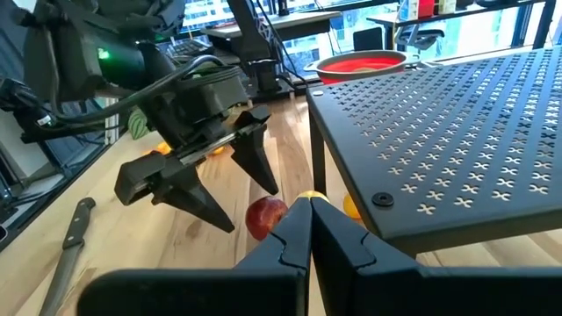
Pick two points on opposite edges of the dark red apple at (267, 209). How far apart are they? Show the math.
True span ≈ 4.4 cm
Endpoints: (249, 230), (278, 198)
Span in the image = √((278 − 249)² + (230 − 198)²) = 43 px
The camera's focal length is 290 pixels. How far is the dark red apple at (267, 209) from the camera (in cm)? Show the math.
Depth = focal length × true span ÷ span in the image = 290 × 4.4 ÷ 43 = 29.7 cm
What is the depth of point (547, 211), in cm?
11.3
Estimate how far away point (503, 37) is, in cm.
327.3
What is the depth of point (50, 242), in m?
0.366
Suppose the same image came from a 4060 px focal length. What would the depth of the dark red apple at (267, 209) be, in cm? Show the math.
Depth = focal length × true span ÷ span in the image = 4060 × 4.4 ÷ 43 = 415.4 cm
